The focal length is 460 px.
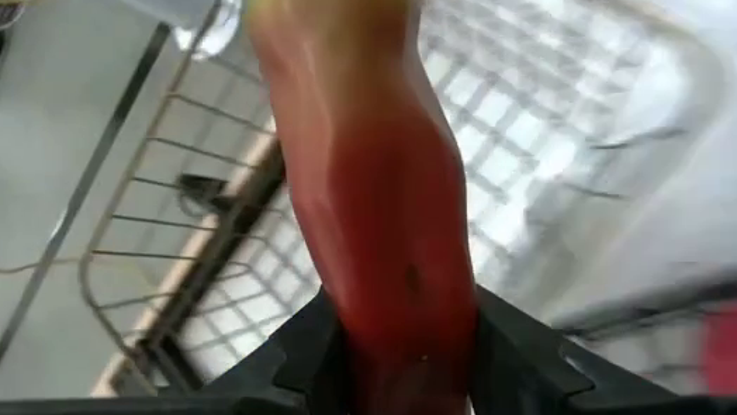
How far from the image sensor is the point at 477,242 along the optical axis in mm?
290

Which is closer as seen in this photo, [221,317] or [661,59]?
[661,59]

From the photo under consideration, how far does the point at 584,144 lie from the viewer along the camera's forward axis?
0.872 feet

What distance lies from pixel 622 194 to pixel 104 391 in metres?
0.45

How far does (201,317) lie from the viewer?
0.38 meters

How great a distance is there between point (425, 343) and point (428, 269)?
14 mm

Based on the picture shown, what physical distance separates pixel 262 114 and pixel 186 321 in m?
0.19

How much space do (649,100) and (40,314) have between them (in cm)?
237.1

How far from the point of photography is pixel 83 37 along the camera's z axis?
6.133 feet

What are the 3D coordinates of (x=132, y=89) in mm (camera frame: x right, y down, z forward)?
(-891, -445, 1722)

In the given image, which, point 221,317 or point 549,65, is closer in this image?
point 549,65

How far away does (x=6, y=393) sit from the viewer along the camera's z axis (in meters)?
2.04

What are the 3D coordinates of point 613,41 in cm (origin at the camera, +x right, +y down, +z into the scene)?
(14.0, -9.5, 26.3)

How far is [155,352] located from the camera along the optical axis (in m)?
0.39

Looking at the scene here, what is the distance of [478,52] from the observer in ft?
0.97

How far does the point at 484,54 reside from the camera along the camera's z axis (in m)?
0.29

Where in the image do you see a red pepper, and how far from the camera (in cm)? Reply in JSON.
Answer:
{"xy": [374, 237], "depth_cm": 7.7}
